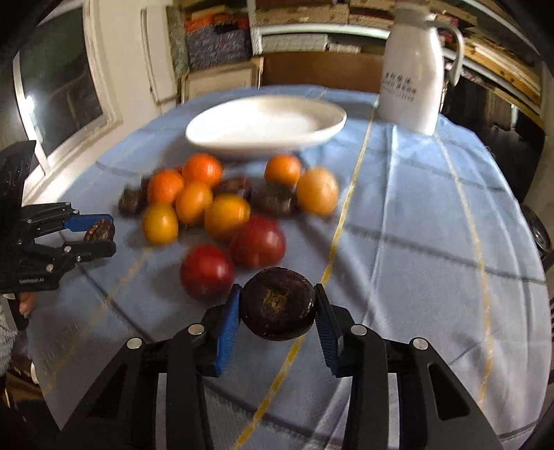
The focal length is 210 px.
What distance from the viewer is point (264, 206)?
0.604ft

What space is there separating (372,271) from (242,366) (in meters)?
0.117

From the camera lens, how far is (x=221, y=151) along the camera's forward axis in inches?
9.66

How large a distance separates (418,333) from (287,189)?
0.163 meters

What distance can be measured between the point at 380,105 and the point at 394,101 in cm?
5.3

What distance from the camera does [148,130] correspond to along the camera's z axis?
45.0 centimetres

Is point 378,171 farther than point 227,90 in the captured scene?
No

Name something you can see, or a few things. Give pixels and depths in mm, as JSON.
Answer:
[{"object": "white jug", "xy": [411, 86], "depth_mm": 268}, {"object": "round dark fruit", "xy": [277, 305], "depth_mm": 103}, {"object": "white plate", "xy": [266, 125], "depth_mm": 343}]

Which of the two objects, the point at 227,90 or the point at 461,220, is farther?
the point at 227,90

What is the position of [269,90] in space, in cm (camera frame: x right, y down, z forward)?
(-2.9, -47.0, 57.3)

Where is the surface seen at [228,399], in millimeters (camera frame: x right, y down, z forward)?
(-30, 99, 99)

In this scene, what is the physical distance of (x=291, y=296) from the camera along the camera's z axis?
106mm

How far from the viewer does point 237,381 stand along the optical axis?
0.107m

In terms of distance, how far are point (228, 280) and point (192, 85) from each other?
5.288 ft

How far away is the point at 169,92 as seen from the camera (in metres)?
1.162

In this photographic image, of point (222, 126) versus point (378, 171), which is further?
point (222, 126)

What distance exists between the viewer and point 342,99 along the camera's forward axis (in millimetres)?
472

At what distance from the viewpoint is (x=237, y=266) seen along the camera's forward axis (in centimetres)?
16.0
